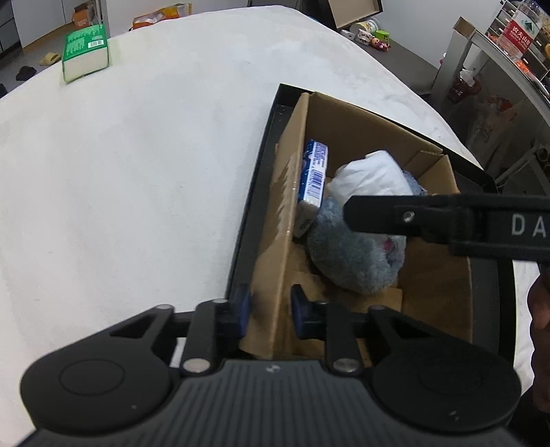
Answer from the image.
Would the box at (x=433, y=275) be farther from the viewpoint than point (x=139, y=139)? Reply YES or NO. NO.
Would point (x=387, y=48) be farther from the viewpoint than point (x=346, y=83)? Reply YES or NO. YES.
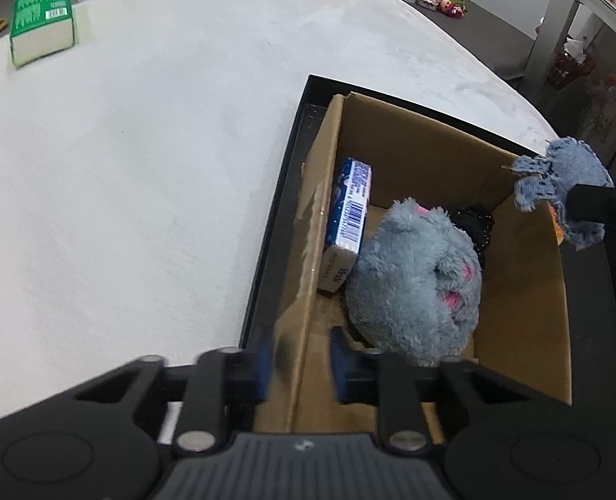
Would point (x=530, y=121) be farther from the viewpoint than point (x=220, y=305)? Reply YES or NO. YES.
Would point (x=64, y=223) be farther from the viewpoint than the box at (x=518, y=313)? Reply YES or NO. YES.
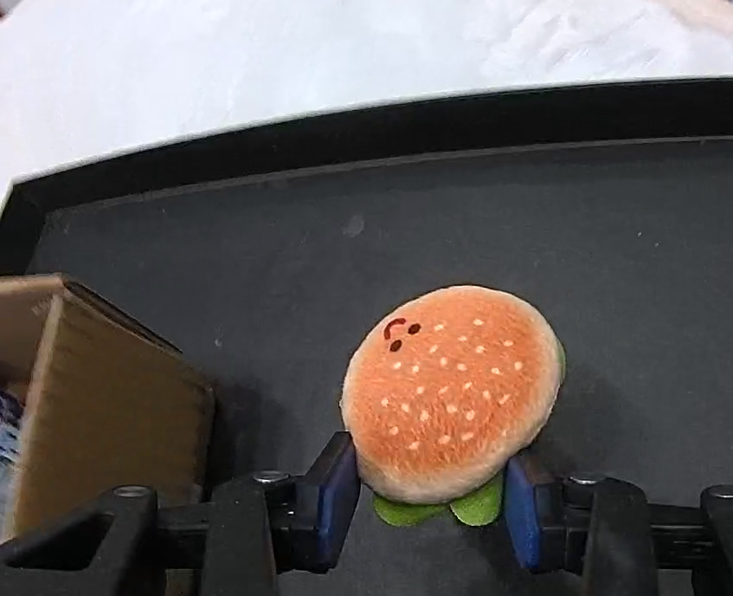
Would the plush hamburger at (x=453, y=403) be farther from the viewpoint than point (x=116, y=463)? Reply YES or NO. NO.
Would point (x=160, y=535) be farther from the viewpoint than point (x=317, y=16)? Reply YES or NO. NO.
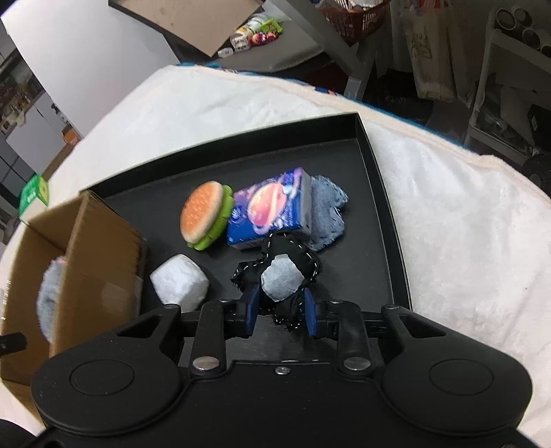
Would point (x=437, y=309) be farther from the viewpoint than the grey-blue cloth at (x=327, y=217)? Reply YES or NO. NO.
